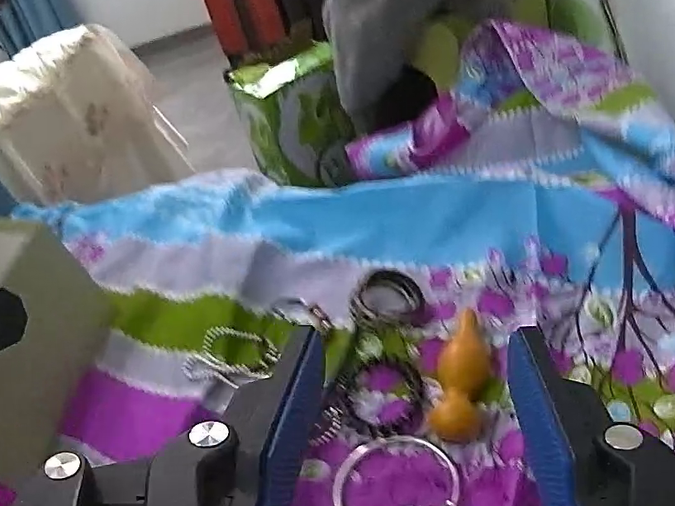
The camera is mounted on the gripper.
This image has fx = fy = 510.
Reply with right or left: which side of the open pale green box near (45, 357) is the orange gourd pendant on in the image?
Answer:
Right
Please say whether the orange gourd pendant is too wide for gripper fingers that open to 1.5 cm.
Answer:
Yes
